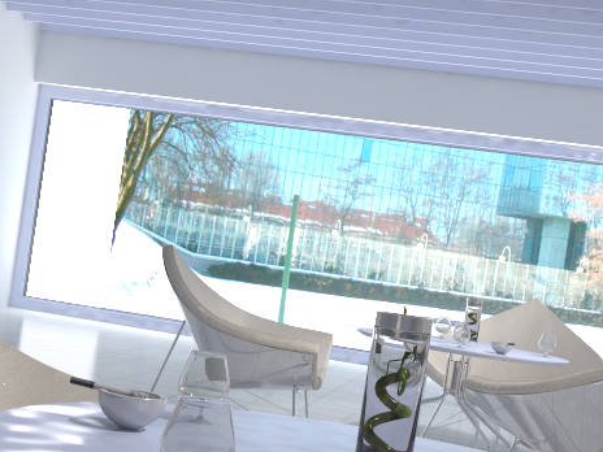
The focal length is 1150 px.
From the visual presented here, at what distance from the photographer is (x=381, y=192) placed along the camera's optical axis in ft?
37.0

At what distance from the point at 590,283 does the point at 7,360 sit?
9399 mm

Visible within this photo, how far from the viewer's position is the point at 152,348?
8.18m

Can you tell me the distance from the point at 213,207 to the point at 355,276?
158cm

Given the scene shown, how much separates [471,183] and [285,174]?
180 cm

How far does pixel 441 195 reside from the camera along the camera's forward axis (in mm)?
11175

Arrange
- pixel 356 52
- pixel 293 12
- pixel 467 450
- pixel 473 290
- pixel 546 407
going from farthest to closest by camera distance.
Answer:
1. pixel 473 290
2. pixel 356 52
3. pixel 293 12
4. pixel 546 407
5. pixel 467 450

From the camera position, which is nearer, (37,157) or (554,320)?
(554,320)

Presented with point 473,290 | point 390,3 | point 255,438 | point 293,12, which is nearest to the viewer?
point 255,438

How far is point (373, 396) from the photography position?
1226 millimetres

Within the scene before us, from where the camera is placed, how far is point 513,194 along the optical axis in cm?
1106

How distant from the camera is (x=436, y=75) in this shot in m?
9.46

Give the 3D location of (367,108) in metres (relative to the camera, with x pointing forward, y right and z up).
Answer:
(9.55, 0.53, 0.96)

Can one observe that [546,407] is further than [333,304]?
No

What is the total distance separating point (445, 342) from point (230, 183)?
7.16 meters

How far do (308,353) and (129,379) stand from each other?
211 cm

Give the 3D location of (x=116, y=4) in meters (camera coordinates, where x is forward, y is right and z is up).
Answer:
(8.83, -1.42, 1.69)

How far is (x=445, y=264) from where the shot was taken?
1113 cm

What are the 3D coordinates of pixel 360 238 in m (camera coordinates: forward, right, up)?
(11.28, 0.57, -0.12)

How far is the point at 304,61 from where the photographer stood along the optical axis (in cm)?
966

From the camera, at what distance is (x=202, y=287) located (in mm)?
4974

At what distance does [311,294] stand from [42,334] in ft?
12.6

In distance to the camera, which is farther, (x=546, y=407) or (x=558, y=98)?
(x=558, y=98)
